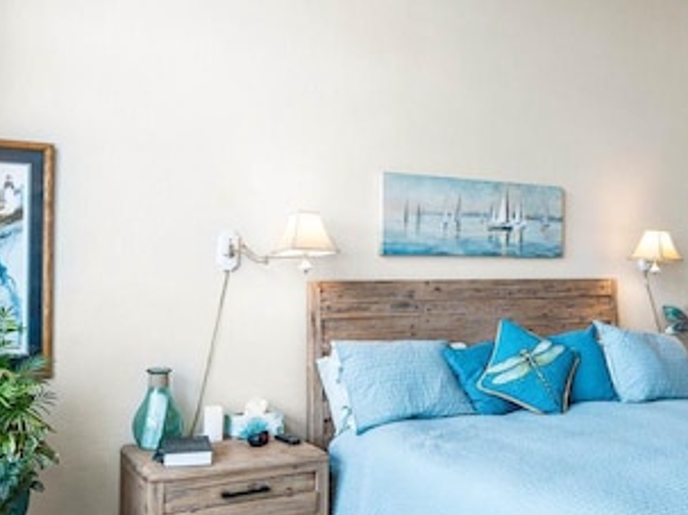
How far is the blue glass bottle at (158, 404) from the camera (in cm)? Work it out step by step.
Edge pixels: (147, 369), (163, 441)
True span ~ 27.1 cm
Apparent span = sqrt((163 - 147)**2 + (441 - 369)**2) = 74 px
Focal length ~ 770 px
Depth = focal length * true span / apparent span = 770 * 27.1 / 74 = 282.0 cm
